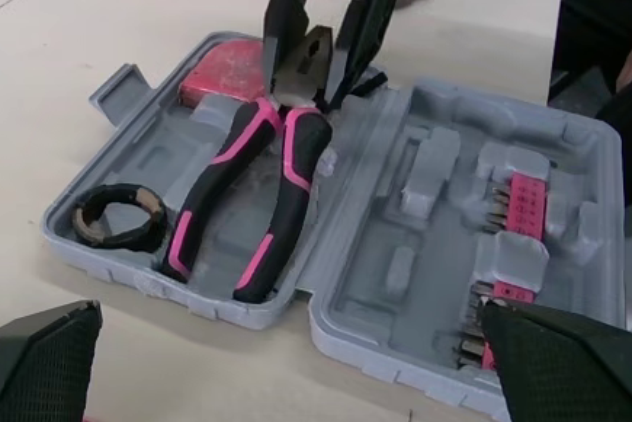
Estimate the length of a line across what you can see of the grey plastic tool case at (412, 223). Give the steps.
True span ≈ 26.1 cm
Endpoints: (107, 117), (622, 297)
Apparent span = √((622 - 107)² + (297 - 117)²) = 546 px
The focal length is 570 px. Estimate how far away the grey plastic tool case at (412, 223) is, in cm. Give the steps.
Distance = focal length · true span / apparent span = 570 · 26.1 / 546 = 27.2 cm
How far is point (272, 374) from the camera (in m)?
0.23
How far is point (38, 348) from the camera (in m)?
0.08
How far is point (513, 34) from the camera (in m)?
0.41
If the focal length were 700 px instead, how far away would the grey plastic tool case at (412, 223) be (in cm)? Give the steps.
Distance = focal length · true span / apparent span = 700 · 26.1 / 546 = 33.5 cm
